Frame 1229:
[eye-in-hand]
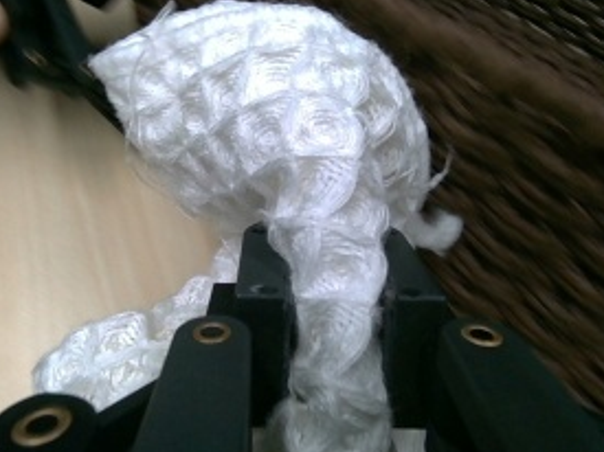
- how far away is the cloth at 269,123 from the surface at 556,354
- 0.121 m
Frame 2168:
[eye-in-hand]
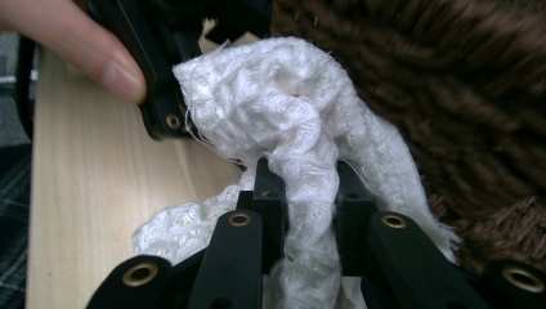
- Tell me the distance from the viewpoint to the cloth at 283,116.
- 0.082 m
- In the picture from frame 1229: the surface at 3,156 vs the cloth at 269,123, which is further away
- the surface at 3,156
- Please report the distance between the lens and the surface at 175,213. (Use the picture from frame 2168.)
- 0.098 m
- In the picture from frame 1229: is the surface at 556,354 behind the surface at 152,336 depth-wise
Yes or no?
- yes
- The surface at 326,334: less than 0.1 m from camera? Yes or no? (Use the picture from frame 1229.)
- yes
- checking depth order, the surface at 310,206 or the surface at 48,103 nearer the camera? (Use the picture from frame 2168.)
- the surface at 310,206
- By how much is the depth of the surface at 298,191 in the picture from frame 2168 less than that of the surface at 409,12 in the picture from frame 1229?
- 0.025 m
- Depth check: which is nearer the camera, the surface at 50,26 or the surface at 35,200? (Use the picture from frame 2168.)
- the surface at 50,26
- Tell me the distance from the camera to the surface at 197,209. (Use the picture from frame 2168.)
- 0.101 m
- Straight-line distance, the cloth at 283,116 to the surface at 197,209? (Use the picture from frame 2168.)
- 0.048 m
